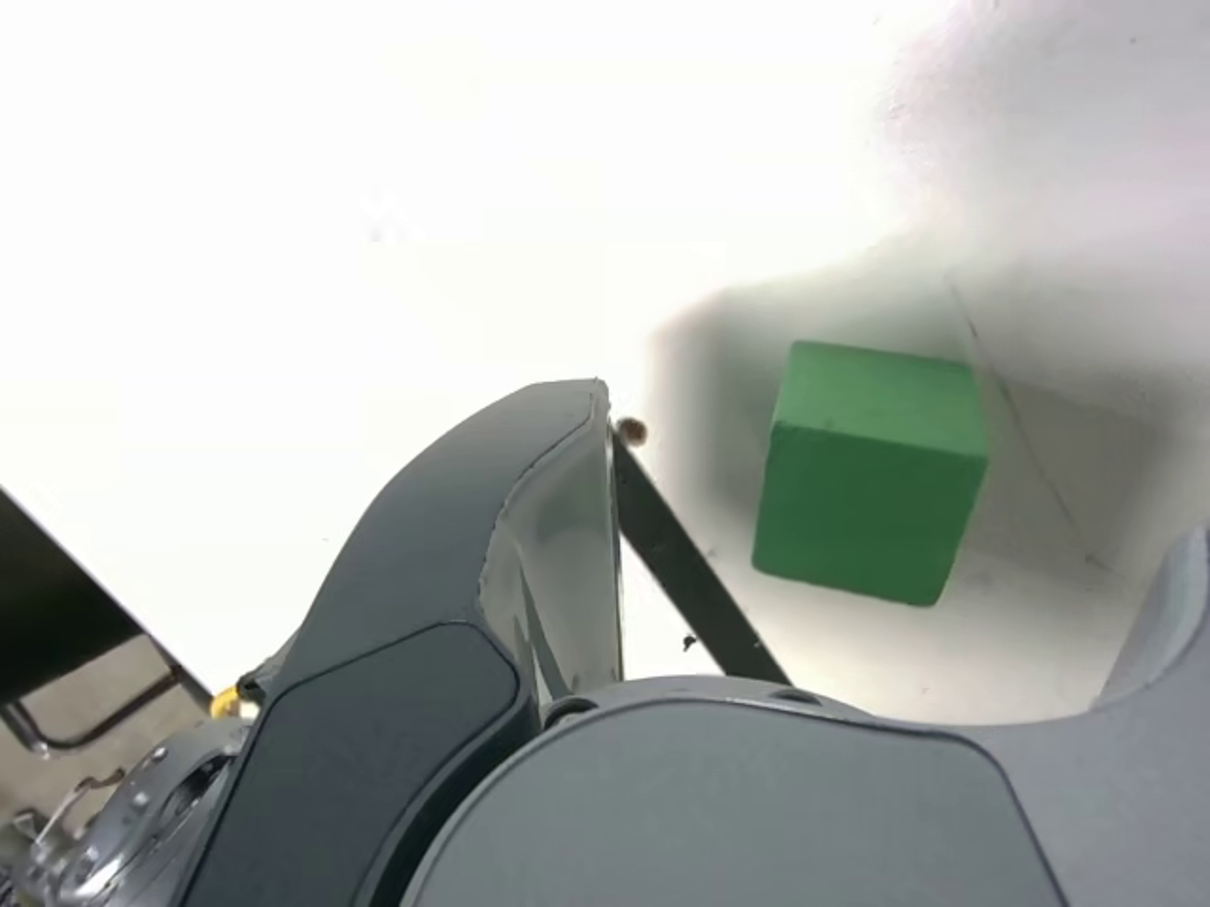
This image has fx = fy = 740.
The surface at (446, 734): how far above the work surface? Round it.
13 cm
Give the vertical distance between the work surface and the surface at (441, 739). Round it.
13 cm
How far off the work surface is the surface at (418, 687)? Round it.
13 cm
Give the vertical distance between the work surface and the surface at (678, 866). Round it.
14 cm
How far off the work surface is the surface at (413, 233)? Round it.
0 cm
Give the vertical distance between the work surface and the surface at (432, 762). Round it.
14 cm
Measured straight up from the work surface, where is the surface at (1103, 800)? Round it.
13 cm
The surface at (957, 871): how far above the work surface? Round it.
14 cm
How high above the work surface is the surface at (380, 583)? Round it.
12 cm
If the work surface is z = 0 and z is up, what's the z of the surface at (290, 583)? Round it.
0 cm
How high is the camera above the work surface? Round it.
17 cm
